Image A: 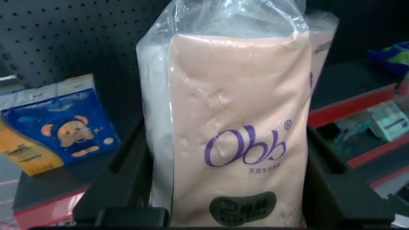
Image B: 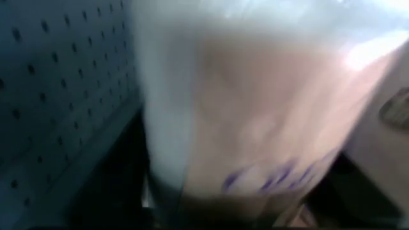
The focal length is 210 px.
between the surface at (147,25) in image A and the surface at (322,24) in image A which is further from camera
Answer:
the surface at (147,25) in image A
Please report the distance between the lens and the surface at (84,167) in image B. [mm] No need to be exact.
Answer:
216 mm
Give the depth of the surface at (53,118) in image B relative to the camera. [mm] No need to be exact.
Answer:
183 mm
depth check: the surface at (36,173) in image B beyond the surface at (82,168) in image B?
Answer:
nope
